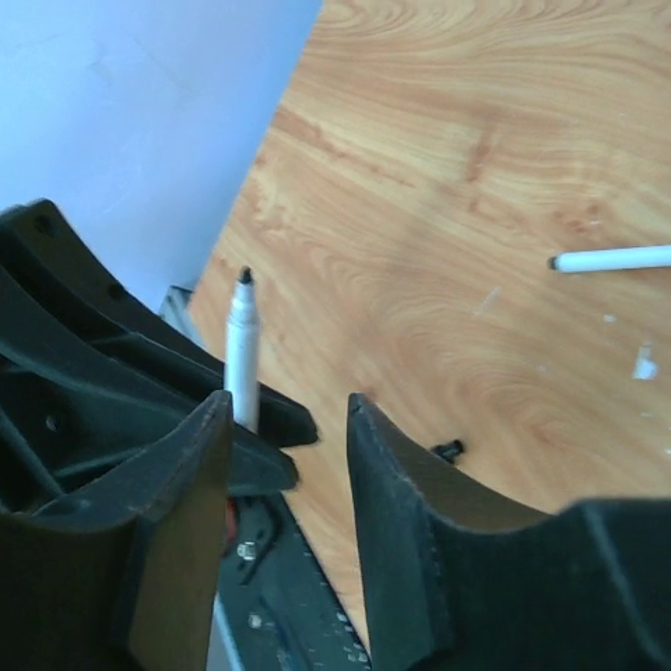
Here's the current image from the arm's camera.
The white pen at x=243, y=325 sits 2 centimeters from the gripper's fingertips.
